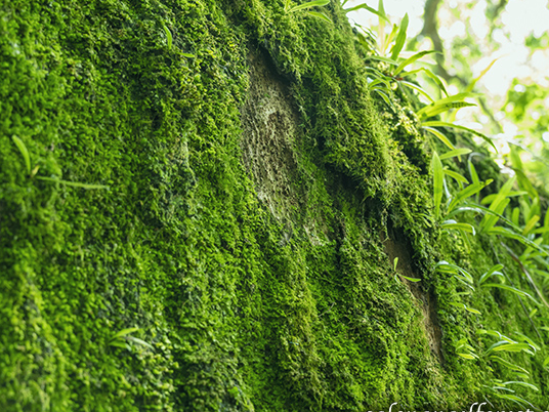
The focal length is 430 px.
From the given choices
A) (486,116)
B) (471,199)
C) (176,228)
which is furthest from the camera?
(486,116)

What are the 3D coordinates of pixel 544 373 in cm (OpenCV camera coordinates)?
(146, 91, 245)

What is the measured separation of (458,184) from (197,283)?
2.04m

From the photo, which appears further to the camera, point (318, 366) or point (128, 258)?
point (318, 366)

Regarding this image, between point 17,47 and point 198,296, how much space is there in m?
0.79

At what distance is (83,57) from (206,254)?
662mm

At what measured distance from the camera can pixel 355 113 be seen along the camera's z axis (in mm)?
1898

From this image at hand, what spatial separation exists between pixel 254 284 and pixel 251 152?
19.1 inches

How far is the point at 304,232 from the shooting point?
5.26 feet

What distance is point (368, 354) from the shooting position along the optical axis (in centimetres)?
151

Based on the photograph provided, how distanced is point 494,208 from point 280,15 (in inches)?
68.6

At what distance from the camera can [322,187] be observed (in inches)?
68.2

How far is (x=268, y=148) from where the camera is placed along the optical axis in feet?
5.36

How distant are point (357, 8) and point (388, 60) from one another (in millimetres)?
304

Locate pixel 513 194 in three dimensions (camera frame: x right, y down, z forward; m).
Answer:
(1.40, -0.07, 2.66)

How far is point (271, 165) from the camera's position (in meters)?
1.62

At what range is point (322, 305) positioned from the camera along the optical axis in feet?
5.00

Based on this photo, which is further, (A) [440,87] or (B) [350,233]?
(A) [440,87]

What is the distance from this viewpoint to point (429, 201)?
84.0 inches

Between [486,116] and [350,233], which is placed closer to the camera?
[350,233]

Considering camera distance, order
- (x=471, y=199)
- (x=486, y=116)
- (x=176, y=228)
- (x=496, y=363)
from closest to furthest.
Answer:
(x=176, y=228), (x=496, y=363), (x=471, y=199), (x=486, y=116)

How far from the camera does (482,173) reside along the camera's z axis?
10.1ft

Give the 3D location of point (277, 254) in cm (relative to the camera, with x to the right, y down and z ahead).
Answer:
(1, 17, 147)
